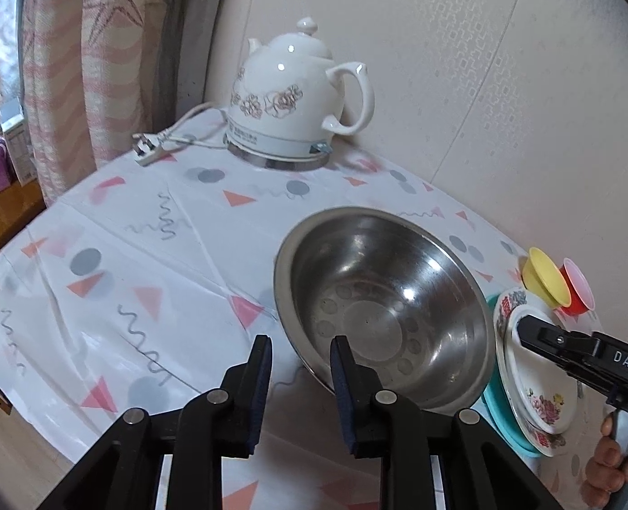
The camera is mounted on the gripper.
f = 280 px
Prompt: Of the surface at <456, 456> and the surface at <119, 342>, which lies nearer to the camera?
a) the surface at <456, 456>
b) the surface at <119, 342>
Response: a

Prompt: Along the viewing direction, how far away is the surface at <303, 456>?
a) 11 inches
b) 5 inches
Response: b

Prompt: Of the two, the surface at <89, 424> and the surface at <412, 137>, which one is farther back?
a) the surface at <412, 137>
b) the surface at <89, 424>
Response: a

Prompt: Quick one: depth of the surface at <503, 110>?
a) 30 inches
b) 45 inches
c) 20 inches
d) 13 inches
Response: d

Prompt: Give the depth of the surface at <510, 284> relative to the camera.
a) 20 inches
b) 13 inches
c) 8 inches
Response: b

Prompt: How far is the surface at <89, 424> away from the surface at <456, 456>?
a) 4 inches
b) 13 inches
c) 8 inches
d) 23 inches
Response: c

